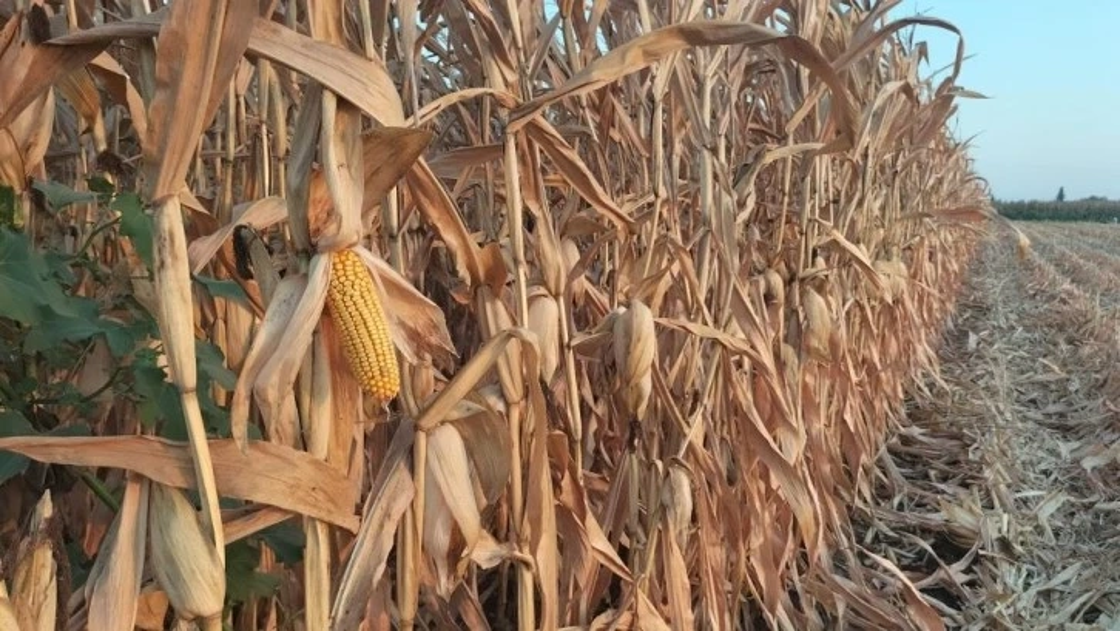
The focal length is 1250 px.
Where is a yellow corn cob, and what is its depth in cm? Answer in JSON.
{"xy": [363, 326], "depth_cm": 137.3}
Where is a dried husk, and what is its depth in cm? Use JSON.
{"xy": [184, 559], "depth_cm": 133.2}
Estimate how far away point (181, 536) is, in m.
1.34
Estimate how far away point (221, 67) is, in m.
1.24
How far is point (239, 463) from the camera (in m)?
1.39
